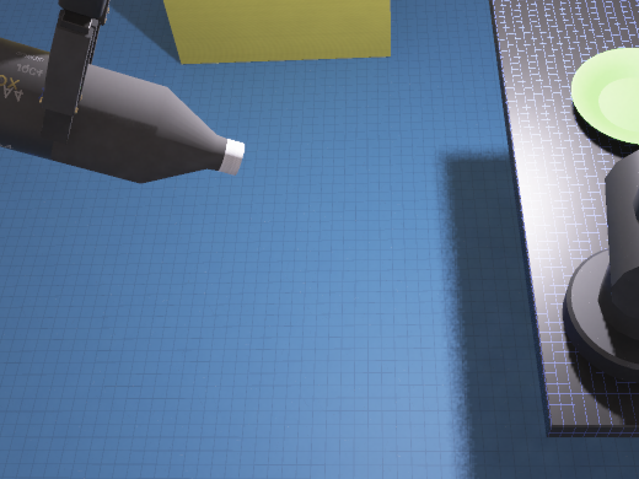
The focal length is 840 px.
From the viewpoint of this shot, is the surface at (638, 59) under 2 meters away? Yes
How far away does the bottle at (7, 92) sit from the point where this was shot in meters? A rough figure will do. Approx. 0.7 meters
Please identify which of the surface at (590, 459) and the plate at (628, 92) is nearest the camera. The plate at (628, 92)
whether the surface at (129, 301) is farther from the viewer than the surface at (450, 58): No
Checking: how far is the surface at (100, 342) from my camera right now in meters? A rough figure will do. Approx. 1.7 meters
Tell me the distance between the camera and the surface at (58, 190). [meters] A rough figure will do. Approx. 1.9 meters
